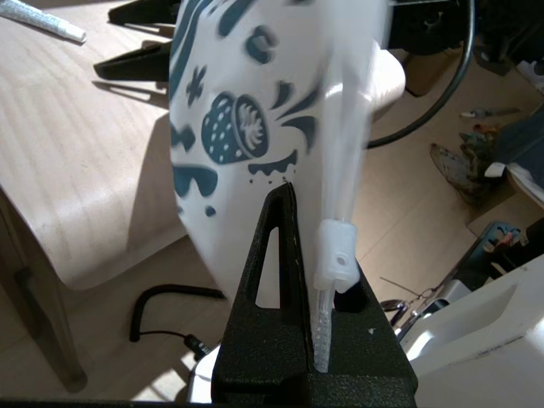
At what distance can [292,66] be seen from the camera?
121 millimetres

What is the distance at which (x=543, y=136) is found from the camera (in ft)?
3.939

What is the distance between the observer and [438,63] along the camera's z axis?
1.910 m

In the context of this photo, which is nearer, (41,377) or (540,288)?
(540,288)

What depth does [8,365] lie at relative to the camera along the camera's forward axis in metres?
0.762

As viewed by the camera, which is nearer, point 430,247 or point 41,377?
point 41,377

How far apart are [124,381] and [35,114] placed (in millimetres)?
755

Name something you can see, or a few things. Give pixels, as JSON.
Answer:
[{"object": "white slider", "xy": [335, 257]}]

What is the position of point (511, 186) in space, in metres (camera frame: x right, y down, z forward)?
(0.897, -0.064, 1.398)

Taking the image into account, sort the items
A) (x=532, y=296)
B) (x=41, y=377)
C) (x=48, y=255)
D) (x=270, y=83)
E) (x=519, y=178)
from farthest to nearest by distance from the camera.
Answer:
(x=519, y=178)
(x=41, y=377)
(x=532, y=296)
(x=48, y=255)
(x=270, y=83)

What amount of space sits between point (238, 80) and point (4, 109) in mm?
188

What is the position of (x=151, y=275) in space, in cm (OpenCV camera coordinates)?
(-31.7, 18.6, 95.0)

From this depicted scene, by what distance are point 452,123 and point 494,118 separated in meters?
0.431

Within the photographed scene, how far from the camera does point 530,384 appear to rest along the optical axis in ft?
0.842

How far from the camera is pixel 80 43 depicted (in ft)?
0.957

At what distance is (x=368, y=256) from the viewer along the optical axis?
128.8 cm

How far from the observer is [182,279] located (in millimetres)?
980

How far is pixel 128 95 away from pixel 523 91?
3.037m
